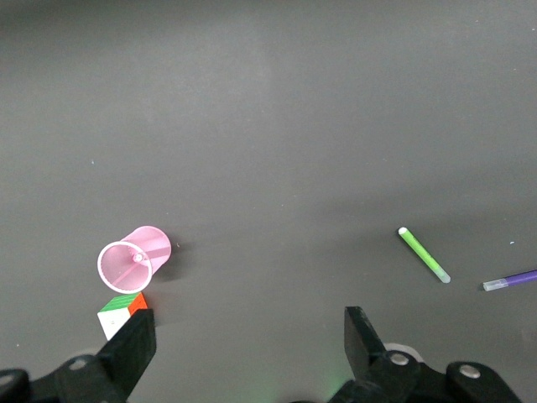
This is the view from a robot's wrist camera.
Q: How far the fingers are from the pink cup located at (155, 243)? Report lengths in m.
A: 0.449 meters
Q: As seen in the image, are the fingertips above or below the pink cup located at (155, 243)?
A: below
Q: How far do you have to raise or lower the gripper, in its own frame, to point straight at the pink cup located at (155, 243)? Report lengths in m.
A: down 0.041 meters
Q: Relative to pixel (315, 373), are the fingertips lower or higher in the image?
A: higher
